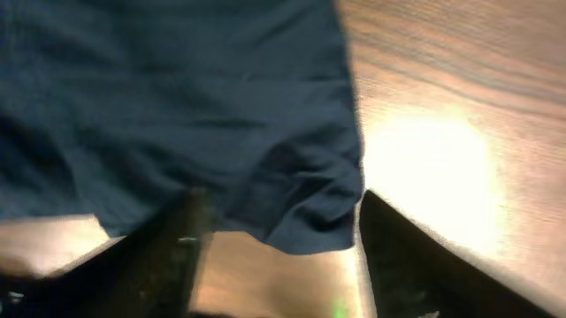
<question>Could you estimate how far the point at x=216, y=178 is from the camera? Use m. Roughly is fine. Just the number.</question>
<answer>0.23</answer>
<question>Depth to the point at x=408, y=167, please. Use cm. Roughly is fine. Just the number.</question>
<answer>22</answer>
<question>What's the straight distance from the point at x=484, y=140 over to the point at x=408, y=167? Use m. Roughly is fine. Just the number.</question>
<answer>0.05</answer>
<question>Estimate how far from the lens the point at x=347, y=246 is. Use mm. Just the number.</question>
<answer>250</answer>
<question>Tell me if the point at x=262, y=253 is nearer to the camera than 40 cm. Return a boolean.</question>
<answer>True</answer>
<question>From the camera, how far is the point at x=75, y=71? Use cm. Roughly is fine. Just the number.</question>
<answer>20</answer>
